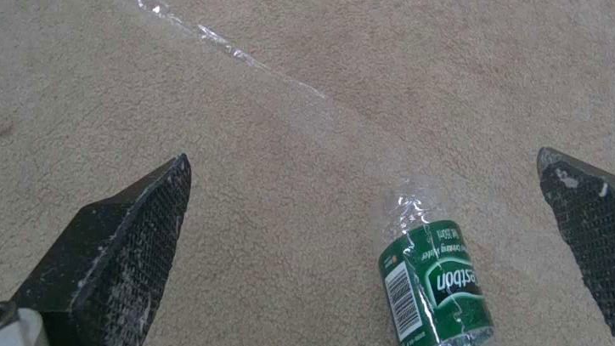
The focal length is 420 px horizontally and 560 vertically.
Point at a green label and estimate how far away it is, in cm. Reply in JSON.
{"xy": [428, 275], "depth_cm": 24.6}
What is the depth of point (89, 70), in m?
0.327
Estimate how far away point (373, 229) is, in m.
0.307
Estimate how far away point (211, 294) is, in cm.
26.1
